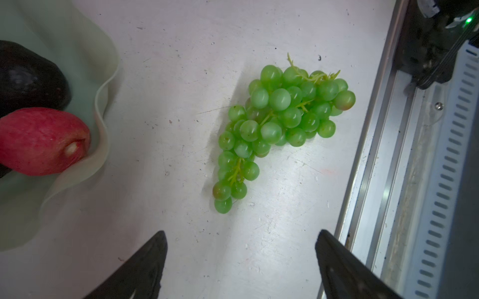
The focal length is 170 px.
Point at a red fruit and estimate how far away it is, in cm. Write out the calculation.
Position in the image: (44, 135)
Opposite edges: (45, 108), (45, 175)
Apparent span = 175 − 108 = 67 px
Real span ≈ 5.3 cm
Depth = focal length × real span ÷ apparent span = 170 × 5.3 ÷ 67 = 13.4 cm
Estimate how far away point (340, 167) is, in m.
0.20
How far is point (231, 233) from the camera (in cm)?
18.4
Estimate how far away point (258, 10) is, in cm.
20.8
